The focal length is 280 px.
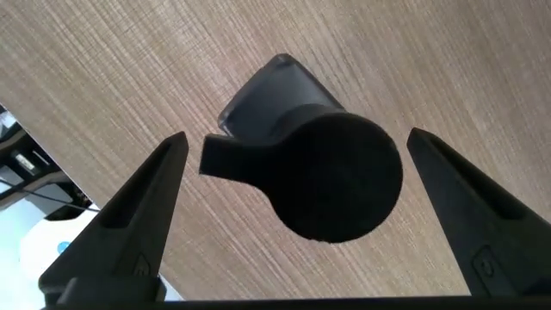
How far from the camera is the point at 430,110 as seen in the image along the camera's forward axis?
20.0 centimetres

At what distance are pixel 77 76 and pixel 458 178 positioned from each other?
0.690ft

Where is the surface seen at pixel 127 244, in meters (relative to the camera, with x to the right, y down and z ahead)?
(-0.038, 0.023, 0.072)

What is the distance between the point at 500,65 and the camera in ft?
0.647

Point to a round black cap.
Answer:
(331, 176)

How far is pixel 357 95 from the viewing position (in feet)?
0.634

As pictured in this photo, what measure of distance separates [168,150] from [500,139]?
0.234 meters

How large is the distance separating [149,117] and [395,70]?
169 mm

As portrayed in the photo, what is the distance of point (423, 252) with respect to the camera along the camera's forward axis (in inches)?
8.96

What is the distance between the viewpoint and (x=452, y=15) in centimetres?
18.7

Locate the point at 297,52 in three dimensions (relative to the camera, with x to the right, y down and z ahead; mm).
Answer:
(15, -67, 184)

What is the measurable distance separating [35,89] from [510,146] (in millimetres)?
333

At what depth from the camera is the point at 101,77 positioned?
0.581ft

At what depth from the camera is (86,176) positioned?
19.2 cm

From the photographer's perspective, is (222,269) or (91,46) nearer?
(91,46)

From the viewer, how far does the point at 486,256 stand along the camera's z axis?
0.079m

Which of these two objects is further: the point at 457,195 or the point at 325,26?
the point at 325,26

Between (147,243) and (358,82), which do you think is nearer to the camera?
(147,243)
